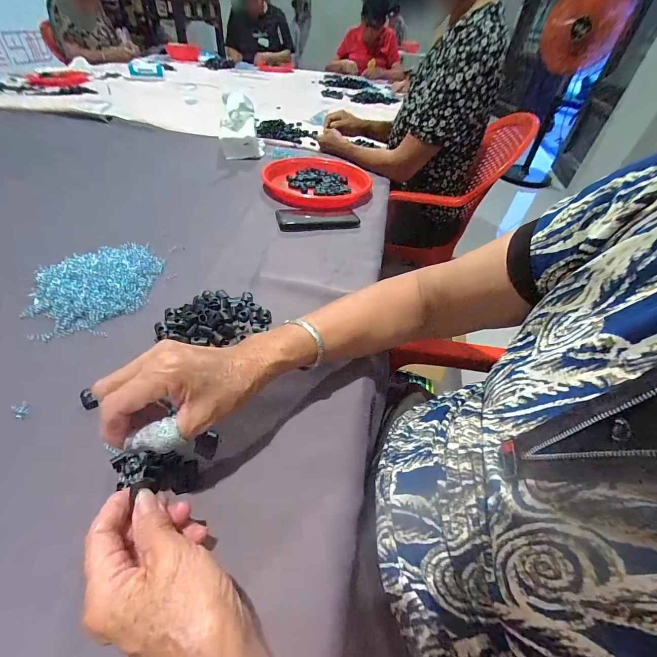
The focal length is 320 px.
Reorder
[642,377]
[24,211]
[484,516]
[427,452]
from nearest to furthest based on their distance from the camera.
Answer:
[642,377]
[484,516]
[427,452]
[24,211]

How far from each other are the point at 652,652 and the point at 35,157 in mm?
1301

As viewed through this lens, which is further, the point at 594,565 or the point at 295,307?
the point at 295,307

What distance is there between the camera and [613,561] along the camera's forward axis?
146 mm

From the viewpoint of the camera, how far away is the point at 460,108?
705mm

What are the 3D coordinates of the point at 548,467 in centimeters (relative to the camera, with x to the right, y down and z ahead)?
(13.2, 8.3, 19.0)

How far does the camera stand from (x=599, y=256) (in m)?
0.210

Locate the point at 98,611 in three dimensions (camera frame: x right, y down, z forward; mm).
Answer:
(-124, 152, 170)

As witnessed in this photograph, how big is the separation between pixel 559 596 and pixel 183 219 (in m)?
1.174

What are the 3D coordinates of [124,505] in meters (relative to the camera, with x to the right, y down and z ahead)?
(-0.143, 0.124, 0.221)

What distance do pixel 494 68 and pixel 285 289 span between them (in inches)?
27.26

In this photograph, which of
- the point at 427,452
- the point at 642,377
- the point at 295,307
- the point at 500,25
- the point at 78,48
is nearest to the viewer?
the point at 642,377

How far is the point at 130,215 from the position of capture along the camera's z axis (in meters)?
1.015

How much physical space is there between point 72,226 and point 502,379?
1.273m

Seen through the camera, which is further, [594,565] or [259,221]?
[259,221]

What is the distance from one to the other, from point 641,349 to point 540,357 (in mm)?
63

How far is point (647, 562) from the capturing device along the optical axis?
136 millimetres

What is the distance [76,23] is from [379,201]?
2211 millimetres

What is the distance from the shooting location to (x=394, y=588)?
0.257 meters

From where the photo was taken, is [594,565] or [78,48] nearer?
[594,565]

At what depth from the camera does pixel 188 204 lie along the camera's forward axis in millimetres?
991

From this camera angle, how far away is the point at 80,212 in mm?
987

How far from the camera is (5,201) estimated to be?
3.003ft
